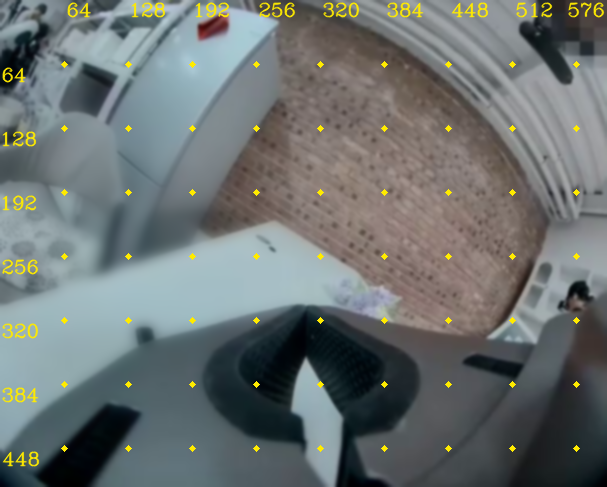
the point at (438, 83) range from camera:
941 mm
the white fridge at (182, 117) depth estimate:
510 mm
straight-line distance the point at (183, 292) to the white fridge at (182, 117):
695 mm
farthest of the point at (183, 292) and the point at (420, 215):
the point at (420, 215)
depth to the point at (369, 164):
1120 mm
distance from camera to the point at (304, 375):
214 mm
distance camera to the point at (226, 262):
347 mm
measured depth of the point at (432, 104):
994 mm
